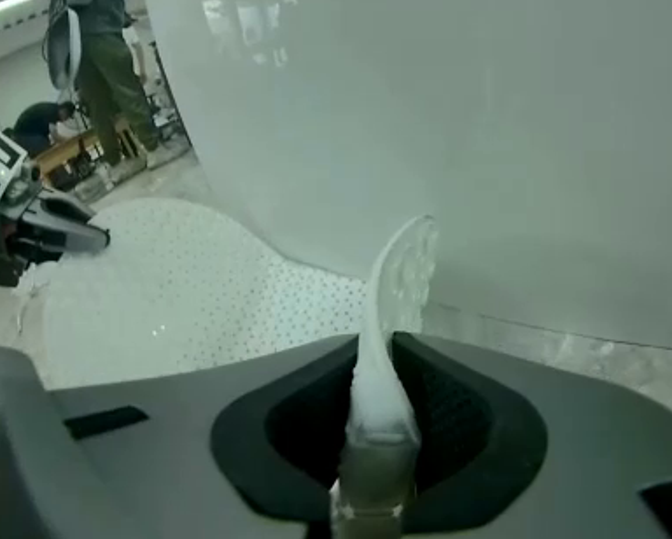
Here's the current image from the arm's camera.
Question: From the camera's point of view, is the spot at pixel (462,48) or the spot at pixel (191,161) farther away?
1) the spot at pixel (191,161)
2) the spot at pixel (462,48)
Answer: 1

Question: What's the distance from my viewpoint to the spot at pixel (468,44)?
1) 0.561 m
2) 0.269 m
3) 0.129 m
Answer: 3

Question: Can you tell how far the spot at pixel (167,14) is from the camera?
1) 0.741 m
2) 0.436 m
3) 0.151 m
4) 0.256 m
Answer: 4

Question: Report the depth value at the spot at pixel (139,181).
1) 1.447 m
2) 0.719 m
Answer: 1

